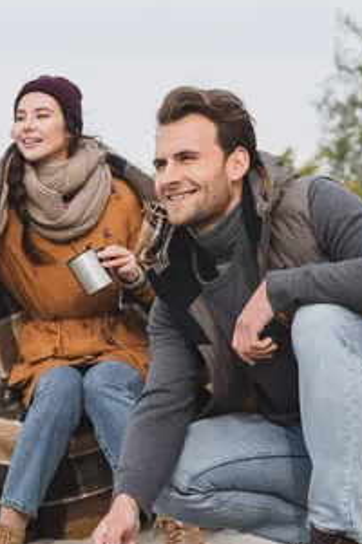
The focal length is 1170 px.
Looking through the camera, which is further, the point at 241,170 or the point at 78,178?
the point at 78,178

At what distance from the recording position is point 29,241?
437 centimetres

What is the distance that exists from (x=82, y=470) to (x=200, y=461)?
1.24m

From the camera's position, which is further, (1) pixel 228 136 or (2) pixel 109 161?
(2) pixel 109 161

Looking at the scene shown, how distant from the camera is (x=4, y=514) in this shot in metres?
3.93

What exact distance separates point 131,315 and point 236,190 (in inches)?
51.4

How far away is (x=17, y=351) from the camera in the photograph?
4606mm

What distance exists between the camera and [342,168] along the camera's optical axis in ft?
49.8

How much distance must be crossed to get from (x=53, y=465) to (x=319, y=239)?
56.1 inches

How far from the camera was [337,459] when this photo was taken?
2898mm

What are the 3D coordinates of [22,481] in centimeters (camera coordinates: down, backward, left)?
(71, -395, 54)

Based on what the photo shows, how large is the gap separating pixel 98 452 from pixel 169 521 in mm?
640

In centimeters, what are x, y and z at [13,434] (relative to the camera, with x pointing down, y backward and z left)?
(61, -434, 63)

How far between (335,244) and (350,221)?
0.24 ft

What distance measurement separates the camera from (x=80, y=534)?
14.4ft

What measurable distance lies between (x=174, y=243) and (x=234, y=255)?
0.64ft

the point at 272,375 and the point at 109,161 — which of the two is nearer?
the point at 272,375

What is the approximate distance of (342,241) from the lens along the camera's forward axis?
3066mm

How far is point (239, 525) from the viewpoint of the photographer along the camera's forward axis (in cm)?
332

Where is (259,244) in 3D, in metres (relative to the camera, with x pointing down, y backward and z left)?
(-0.07, -3.11, -0.21)

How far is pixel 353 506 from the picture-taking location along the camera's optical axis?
291 centimetres
